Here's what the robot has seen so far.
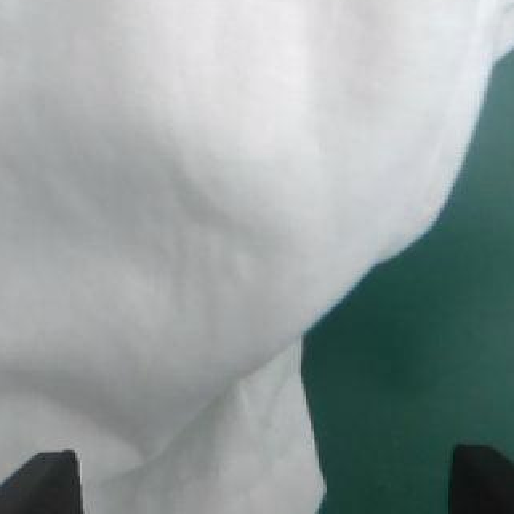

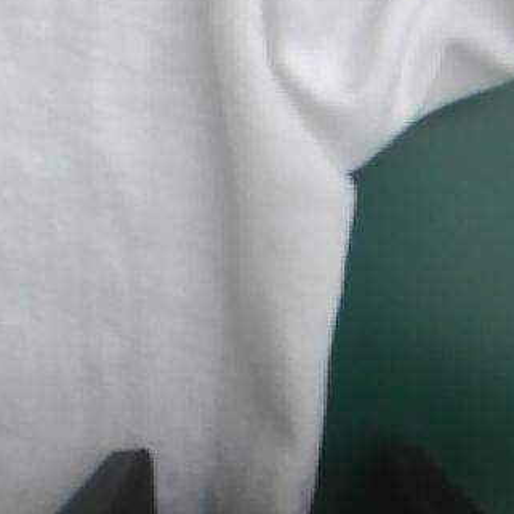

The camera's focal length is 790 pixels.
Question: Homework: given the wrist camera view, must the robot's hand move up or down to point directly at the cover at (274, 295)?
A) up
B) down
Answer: A) up

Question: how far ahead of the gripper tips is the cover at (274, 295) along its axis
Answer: 0.6 centimeters

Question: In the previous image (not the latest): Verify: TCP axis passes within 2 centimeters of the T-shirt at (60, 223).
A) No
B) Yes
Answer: A) No

